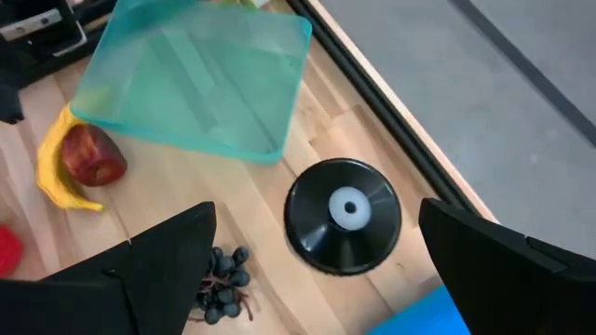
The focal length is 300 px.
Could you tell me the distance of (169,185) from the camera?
1.260ft

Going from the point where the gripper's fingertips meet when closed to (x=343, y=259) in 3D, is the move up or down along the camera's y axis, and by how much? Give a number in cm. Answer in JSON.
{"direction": "down", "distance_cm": 2.9}

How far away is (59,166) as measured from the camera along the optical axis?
362 millimetres

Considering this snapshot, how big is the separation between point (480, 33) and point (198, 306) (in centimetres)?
171.6

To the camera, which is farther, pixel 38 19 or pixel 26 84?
pixel 26 84

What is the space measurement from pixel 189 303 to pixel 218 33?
43.0 centimetres

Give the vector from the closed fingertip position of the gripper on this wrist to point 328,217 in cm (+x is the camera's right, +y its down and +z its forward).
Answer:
(0.5, 0.8, 4.8)

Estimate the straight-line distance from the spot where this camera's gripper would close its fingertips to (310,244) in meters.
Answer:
0.054

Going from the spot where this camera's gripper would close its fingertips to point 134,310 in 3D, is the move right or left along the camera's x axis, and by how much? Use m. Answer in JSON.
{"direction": "left", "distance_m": 0.044}

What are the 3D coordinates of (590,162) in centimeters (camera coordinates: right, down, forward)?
(124.6, -1.5, 127.1)

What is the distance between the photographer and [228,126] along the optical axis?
1.334ft

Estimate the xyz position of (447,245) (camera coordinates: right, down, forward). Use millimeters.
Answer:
(45, 24, 90)

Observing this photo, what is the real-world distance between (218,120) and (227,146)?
0.041 meters

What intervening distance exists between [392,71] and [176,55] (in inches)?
46.28

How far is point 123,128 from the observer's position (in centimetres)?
38.0

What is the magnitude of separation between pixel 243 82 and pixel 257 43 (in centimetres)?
6.4

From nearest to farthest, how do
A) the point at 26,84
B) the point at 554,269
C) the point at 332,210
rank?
1. the point at 554,269
2. the point at 332,210
3. the point at 26,84

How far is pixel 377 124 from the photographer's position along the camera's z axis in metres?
0.404

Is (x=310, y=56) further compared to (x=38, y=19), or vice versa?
(x=310, y=56)

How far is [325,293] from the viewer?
347 millimetres

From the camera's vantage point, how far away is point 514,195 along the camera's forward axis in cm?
122.6

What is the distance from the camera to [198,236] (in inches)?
3.58

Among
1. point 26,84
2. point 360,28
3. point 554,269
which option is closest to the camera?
point 554,269

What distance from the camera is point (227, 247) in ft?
1.188

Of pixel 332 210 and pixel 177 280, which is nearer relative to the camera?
pixel 177 280

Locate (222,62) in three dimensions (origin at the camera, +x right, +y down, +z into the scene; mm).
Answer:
(-108, -149, 434)

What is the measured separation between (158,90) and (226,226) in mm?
216
